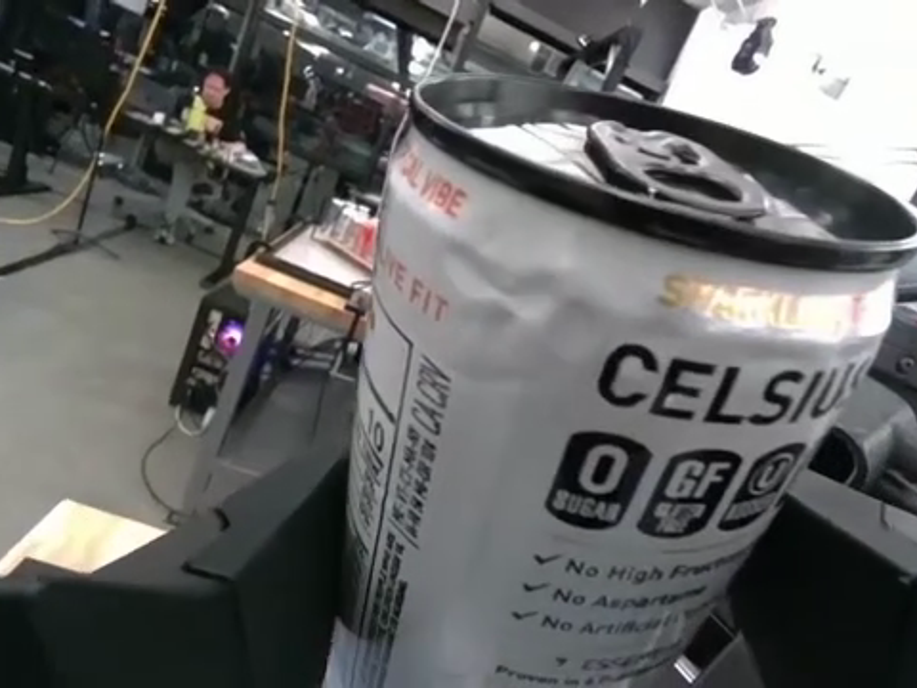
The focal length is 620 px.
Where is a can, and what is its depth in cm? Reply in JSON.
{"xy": [637, 264], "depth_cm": 5.2}
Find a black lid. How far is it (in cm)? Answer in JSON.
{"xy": [675, 174], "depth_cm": 7.4}
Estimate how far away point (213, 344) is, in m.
2.227
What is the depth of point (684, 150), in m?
0.081
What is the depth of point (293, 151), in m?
3.560
